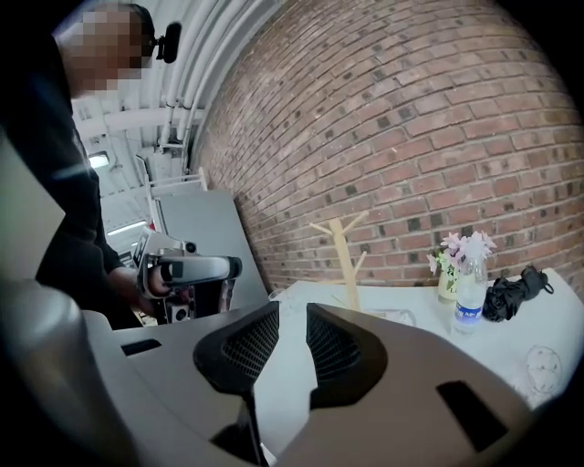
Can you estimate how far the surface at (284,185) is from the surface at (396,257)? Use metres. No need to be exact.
0.61 m

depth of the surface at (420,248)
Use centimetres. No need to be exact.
38 cm

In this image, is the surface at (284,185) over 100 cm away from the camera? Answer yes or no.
no

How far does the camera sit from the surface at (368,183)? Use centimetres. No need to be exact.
44 cm

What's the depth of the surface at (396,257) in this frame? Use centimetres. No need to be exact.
44 cm

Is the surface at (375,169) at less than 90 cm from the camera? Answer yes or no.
yes

